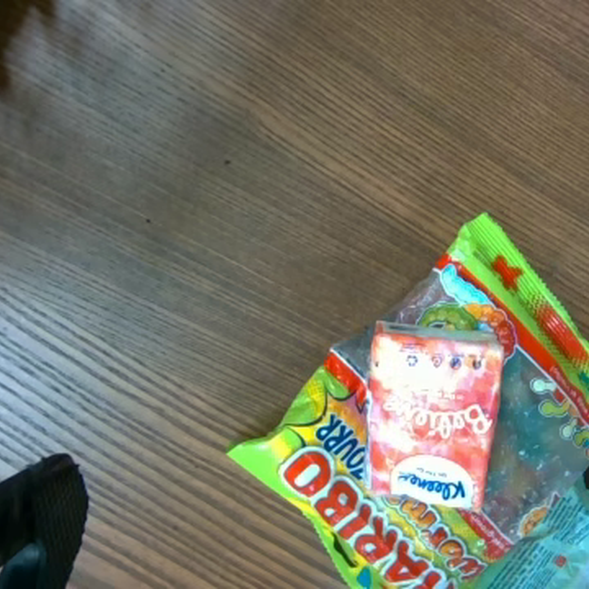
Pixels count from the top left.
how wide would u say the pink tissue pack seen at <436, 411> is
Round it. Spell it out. Five centimetres
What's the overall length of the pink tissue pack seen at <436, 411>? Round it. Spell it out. Seven centimetres
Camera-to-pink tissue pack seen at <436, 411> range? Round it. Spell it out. Twenty-one centimetres
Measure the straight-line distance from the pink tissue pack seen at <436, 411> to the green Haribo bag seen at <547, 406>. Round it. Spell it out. Six centimetres
